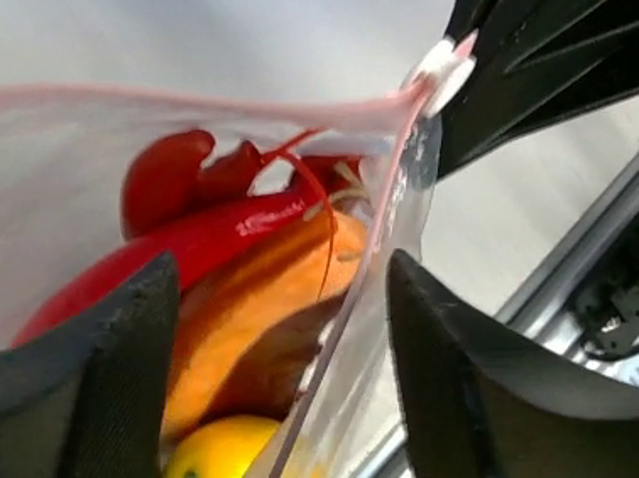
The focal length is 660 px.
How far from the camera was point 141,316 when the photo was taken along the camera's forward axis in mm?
112

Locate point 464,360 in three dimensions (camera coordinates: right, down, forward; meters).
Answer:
(0.019, 0.016, 0.092)

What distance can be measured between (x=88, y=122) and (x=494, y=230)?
32.4 cm

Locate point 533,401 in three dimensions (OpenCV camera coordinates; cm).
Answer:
(2.3, 1.7, 7.4)

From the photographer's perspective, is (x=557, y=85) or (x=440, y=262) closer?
(x=557, y=85)

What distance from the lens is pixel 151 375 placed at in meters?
0.12

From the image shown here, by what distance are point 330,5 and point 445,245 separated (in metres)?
0.21

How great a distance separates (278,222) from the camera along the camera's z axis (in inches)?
8.88

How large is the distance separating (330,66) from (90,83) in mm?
177

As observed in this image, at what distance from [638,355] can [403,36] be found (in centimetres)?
33.6

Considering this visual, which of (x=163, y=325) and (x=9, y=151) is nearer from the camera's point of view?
(x=163, y=325)

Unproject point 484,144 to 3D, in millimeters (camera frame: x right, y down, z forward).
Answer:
(44, -26, 177)

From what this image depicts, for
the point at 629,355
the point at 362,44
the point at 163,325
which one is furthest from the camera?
the point at 629,355

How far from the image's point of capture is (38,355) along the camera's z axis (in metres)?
0.09

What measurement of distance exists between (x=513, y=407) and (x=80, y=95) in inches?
15.88

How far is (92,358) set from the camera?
88 mm

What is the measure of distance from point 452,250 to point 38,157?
12.25 inches

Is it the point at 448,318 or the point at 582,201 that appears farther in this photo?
the point at 582,201

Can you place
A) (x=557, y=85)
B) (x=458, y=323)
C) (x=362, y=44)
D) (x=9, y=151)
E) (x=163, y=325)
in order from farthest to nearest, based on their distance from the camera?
(x=362, y=44) > (x=9, y=151) > (x=557, y=85) > (x=163, y=325) > (x=458, y=323)

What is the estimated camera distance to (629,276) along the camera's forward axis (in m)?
0.58

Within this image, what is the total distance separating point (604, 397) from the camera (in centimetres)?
7.6

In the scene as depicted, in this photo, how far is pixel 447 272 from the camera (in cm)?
52.1

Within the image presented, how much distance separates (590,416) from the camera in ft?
0.21
